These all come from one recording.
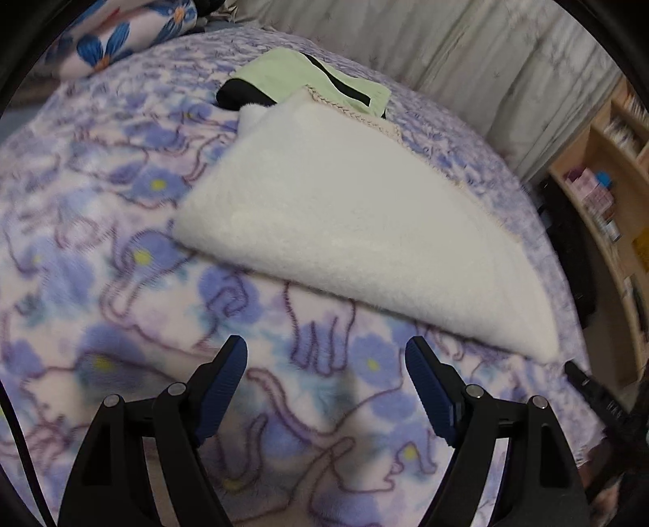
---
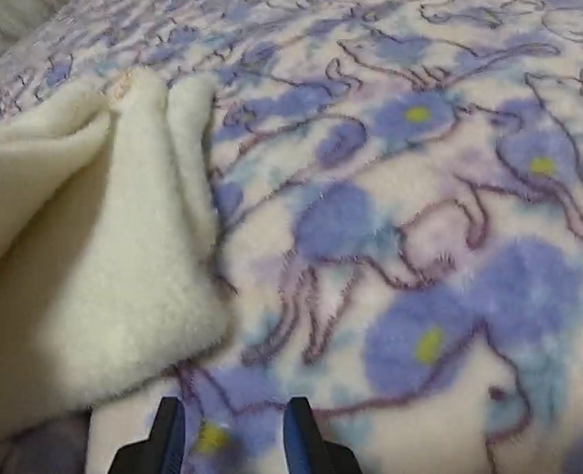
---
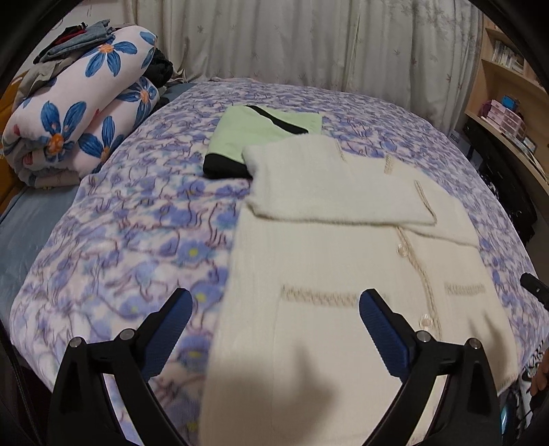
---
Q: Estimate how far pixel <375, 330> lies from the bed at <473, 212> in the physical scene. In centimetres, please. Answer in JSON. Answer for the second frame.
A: {"value_cm": 6.2}
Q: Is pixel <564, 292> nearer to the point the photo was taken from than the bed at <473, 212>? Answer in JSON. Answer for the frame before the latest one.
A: {"value": true}
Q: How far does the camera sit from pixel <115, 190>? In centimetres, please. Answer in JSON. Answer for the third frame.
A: {"value_cm": 37.9}
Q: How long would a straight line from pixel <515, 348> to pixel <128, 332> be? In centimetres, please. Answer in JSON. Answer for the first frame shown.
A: {"value_cm": 37.5}
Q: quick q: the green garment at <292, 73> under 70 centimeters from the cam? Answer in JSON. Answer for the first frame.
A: {"value": true}
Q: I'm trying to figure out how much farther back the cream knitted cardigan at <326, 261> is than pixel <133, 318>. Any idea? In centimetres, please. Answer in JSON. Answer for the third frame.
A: {"value_cm": 7.7}
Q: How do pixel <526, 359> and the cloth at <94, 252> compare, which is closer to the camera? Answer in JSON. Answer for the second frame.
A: {"value": "pixel <526, 359>"}
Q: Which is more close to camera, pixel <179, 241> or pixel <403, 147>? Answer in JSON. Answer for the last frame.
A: {"value": "pixel <179, 241>"}
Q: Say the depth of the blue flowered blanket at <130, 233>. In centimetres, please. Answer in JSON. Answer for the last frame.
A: {"value_cm": 30.3}
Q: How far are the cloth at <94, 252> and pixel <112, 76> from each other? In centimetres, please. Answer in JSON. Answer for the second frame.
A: {"value_cm": 31.5}
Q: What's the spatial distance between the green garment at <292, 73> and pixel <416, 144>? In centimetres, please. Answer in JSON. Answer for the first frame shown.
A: {"value_cm": 29.2}
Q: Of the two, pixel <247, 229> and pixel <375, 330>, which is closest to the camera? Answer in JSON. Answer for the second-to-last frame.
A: {"value": "pixel <375, 330>"}
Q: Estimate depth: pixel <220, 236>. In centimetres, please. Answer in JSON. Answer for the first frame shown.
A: {"value_cm": 15.2}
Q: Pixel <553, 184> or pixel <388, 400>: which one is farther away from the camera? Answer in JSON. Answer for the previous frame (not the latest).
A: {"value": "pixel <553, 184>"}
